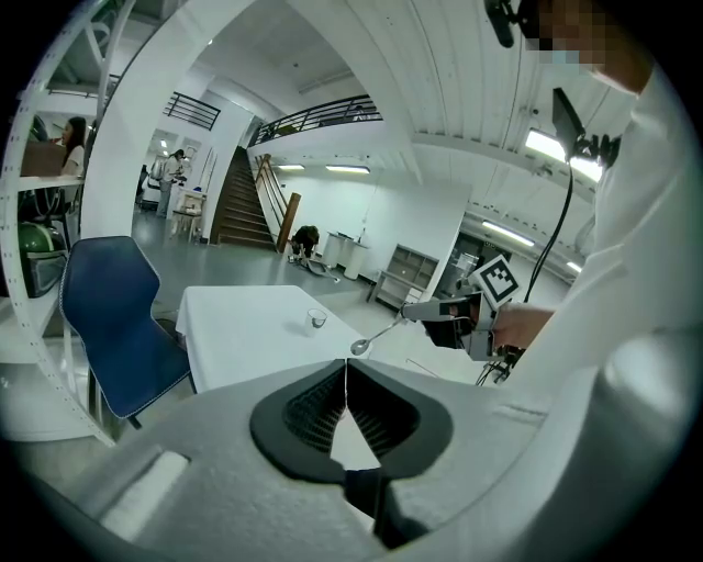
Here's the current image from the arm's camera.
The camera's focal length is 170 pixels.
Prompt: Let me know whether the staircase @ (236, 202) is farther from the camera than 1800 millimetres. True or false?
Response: True.

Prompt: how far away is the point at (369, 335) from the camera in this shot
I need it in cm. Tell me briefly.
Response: Looking through the camera, the point at (369, 335) is about 217.5 centimetres away.

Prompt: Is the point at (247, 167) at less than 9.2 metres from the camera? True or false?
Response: True.

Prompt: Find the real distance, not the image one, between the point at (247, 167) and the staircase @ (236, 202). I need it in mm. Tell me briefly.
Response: The point at (247, 167) and the staircase @ (236, 202) are 2186 millimetres apart.

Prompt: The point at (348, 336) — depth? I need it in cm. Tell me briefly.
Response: The z-distance from the camera to the point at (348, 336) is 74.3 centimetres.

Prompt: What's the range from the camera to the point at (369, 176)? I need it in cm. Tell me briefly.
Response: The point at (369, 176) sits 365.7 centimetres from the camera.

